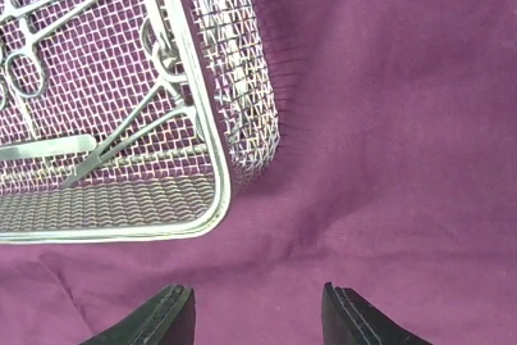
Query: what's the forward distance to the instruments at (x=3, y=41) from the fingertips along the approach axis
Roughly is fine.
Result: 18cm
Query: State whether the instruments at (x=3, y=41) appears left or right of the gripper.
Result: left
